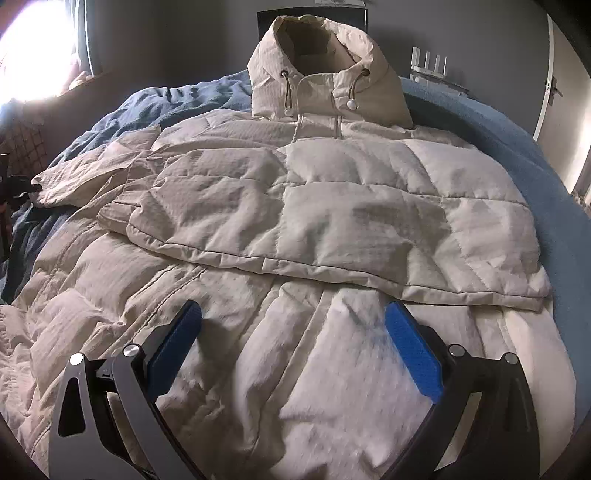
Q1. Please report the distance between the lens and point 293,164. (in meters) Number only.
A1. 0.207

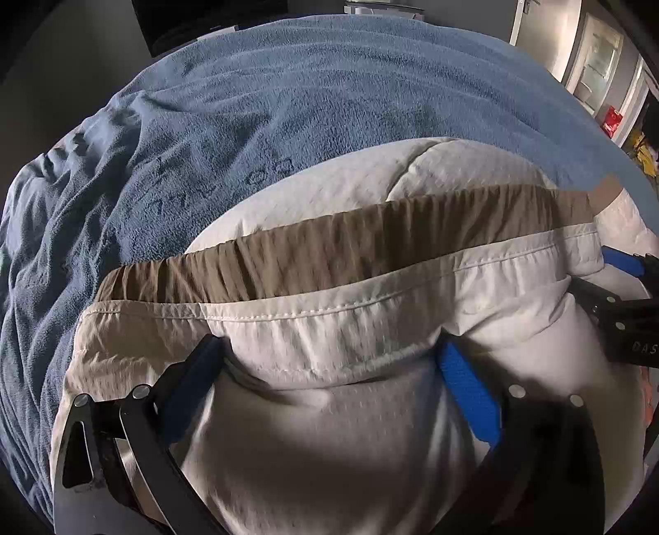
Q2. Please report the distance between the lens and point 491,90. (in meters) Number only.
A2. 0.184

